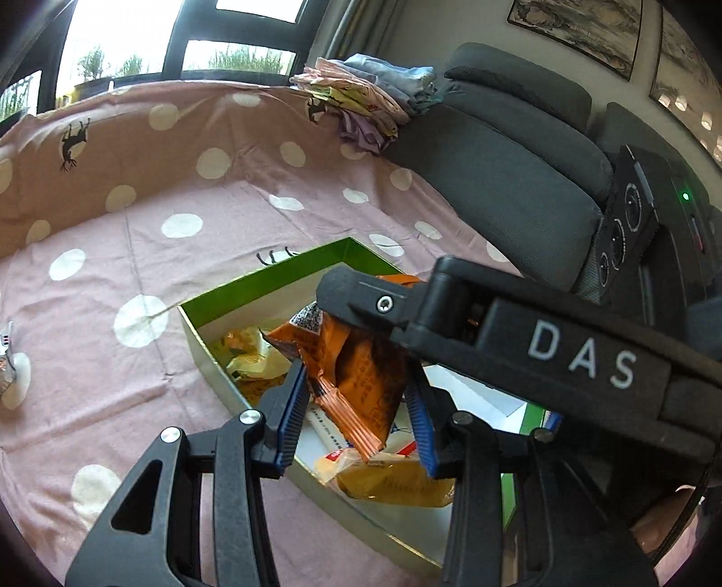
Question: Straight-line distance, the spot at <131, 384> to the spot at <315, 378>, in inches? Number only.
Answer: 7.9

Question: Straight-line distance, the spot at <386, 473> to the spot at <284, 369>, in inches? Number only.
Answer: 4.7

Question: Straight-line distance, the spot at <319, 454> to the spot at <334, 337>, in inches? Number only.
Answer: 5.4

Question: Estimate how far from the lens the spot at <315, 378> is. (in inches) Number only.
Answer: 3.9

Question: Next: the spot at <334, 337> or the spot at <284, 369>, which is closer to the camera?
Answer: spot at <334, 337>

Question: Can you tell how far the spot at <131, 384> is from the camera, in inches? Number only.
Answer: 6.7

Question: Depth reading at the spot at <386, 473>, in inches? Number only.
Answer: 4.9

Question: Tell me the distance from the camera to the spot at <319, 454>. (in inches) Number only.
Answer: 7.2

